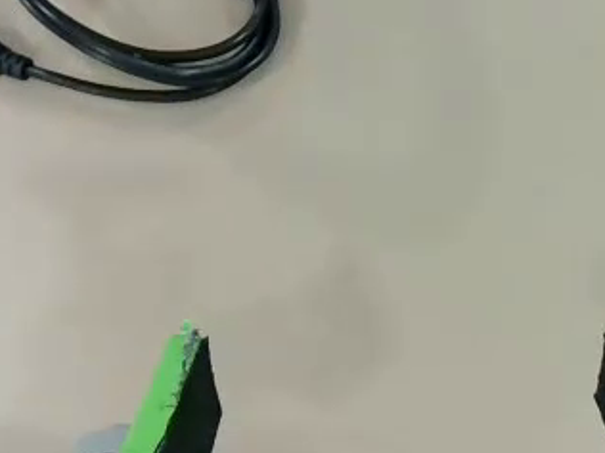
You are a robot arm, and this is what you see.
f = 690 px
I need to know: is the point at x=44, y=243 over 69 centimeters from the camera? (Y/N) N
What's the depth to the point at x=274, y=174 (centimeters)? Somewhere near 32.1 centimeters.
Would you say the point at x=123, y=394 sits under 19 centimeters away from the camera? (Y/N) N
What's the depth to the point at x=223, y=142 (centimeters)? 32.6 centimeters, roughly.
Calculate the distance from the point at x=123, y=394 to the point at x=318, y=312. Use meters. My estimate is 0.105 meters.
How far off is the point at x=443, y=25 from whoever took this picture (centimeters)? Close to 31.3 centimeters.
